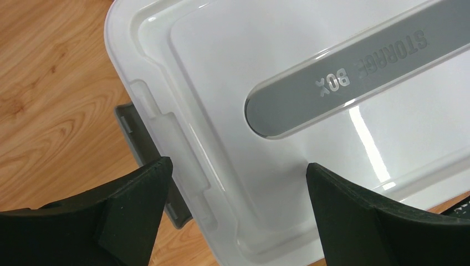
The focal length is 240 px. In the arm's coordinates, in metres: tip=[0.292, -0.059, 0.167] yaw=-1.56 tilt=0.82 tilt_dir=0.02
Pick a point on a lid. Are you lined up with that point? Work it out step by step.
Lid: at (276, 85)
Going straight down, the gripper lands at: (238, 165)
Error right in the image ≈ 0.023 m
Error up in the image ≈ 0.050 m
Image right, in the arm's axes = (cos(yaw), sin(yaw)) = (cos(-1.56), sin(-1.56)) = (0.011, -1.000)
Image up, in the arm's axes = (-sin(yaw), cos(yaw)) = (1.000, 0.011)
Move = error right × image right + error up × image up = 0.023 × (0.011, -1.000) + 0.050 × (1.000, 0.011) = (0.050, -0.022) m
New position = tip + move = (0.292, -0.059) + (0.050, -0.022) = (0.342, -0.081) m
Distance to move = √(0.050² + (-0.022)²) = 0.055 m
Lined up (within 0.02 m)? 0.055 ≥ 0.02, so no
